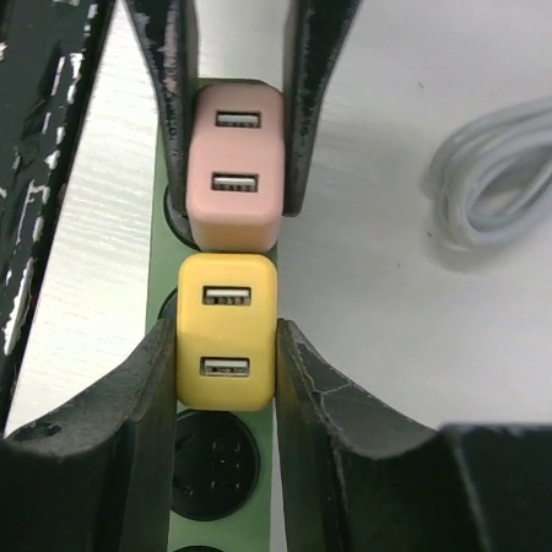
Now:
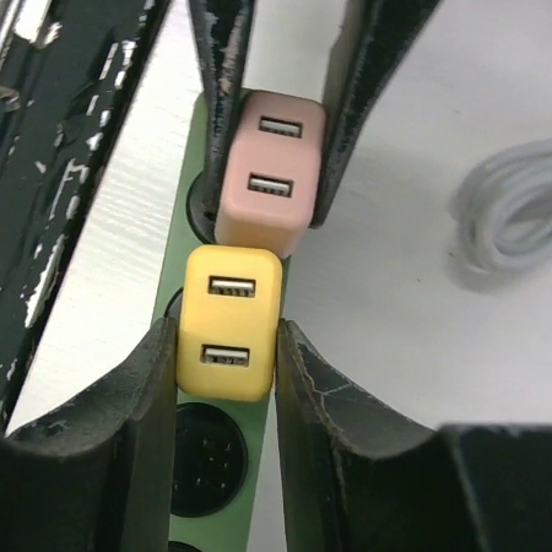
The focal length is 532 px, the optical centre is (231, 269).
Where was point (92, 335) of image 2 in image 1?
[72, 355]
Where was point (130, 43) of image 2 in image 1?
[77, 55]
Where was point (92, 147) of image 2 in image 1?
[51, 166]
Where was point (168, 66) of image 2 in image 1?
[118, 74]
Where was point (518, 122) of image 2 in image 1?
[486, 89]
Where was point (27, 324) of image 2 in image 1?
[6, 351]
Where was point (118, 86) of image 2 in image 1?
[70, 100]
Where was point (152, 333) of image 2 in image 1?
on the gripper
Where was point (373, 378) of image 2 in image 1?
[361, 370]
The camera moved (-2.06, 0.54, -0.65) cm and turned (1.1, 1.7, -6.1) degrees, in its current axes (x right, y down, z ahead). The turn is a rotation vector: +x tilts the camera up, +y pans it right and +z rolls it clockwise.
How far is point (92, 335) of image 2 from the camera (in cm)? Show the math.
Match in image 1: (72, 355)
Lens distortion: small
With the camera's turn undone = (72, 355) rotated by (-1.1, -1.7, 6.1) degrees = (45, 348)
Parallax in x = 45 - 92 = -47 px
Pixels from centre = 45 - 231 = -186 px
Depth = (focal length * move right - pixels from centre * move ahead) / parallax = (532 * (-2.06) - (-186) * (-0.65)) / (-47) = (-1095.92 - 120.9) / (-47) = -1216.82 / (-47) = 25.9 cm
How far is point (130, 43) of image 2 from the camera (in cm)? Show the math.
Match in image 1: (77, 55)
Lens distortion: small
With the camera's turn undone = (77, 55) rotated by (-1.1, -1.7, 6.1) degrees = (84, 49)
Parallax in x = 84 - 130 = -46 px
Pixels from centre = 84 - 231 = -147 px
Depth = (focal length * move right - pixels from centre * move ahead) / parallax = (532 * (-2.06) - (-147) * (-0.65)) / (-46) = (-1095.92 - 95.55) / (-46) = -1191.47 / (-46) = 25.9 cm
